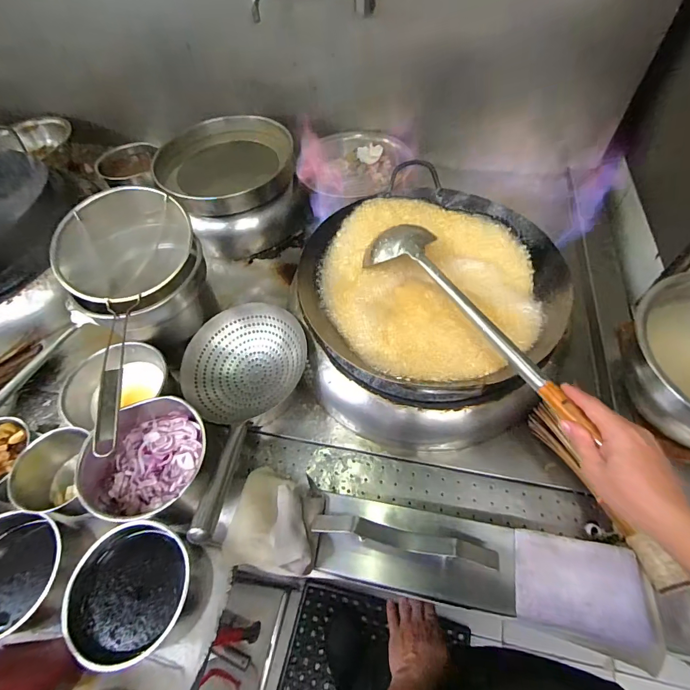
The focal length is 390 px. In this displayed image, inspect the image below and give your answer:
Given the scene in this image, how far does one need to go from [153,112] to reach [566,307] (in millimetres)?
1409

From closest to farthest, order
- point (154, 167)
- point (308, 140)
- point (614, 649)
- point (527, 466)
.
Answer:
point (614, 649) < point (527, 466) < point (308, 140) < point (154, 167)

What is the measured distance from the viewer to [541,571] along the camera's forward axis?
1.642ft

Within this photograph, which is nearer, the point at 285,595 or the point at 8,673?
the point at 8,673

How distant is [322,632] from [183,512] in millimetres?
933

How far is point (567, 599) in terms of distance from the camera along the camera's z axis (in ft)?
1.578

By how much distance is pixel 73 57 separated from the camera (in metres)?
1.173

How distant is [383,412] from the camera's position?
716mm

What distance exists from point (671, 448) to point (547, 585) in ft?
1.022

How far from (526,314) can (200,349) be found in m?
0.591

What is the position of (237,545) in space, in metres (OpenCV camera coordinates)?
(-0.159, 0.295, 0.569)

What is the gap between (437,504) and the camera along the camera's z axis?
0.624 m

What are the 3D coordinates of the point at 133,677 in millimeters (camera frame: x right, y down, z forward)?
(-289, 454, 526)

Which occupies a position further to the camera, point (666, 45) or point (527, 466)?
point (666, 45)

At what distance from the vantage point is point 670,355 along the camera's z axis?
72.4 centimetres

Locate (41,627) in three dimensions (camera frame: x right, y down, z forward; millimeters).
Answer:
(-442, 411, 561)

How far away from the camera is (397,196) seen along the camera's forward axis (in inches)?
30.60

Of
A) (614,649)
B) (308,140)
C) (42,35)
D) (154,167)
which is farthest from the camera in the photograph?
(42,35)

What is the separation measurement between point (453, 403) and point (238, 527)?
38.3 centimetres

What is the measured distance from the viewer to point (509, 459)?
673mm

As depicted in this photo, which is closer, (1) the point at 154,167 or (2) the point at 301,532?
(2) the point at 301,532

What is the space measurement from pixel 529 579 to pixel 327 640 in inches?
38.57

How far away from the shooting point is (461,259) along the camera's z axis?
2.314ft
